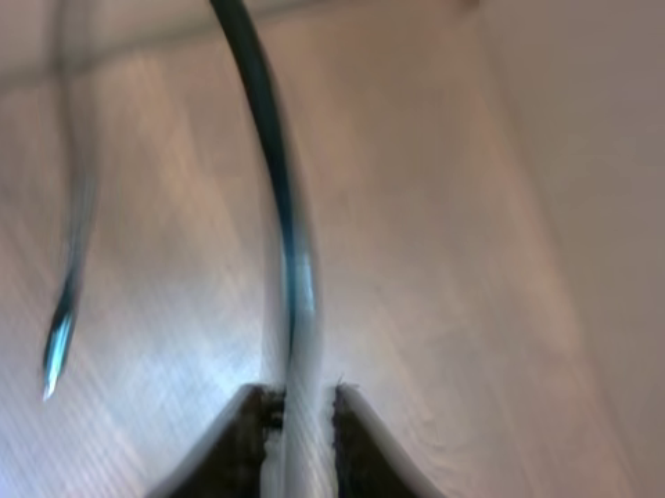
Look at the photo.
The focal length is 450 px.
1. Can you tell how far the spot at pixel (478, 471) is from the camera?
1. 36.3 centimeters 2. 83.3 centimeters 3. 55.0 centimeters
3
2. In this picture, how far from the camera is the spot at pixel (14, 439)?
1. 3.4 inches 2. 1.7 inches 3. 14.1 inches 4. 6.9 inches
3
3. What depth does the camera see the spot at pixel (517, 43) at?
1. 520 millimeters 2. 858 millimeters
1
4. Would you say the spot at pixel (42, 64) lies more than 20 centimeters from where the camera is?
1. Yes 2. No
1
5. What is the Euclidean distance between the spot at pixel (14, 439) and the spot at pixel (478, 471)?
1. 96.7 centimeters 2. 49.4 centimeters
2
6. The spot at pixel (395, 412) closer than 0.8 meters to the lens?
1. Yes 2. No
1
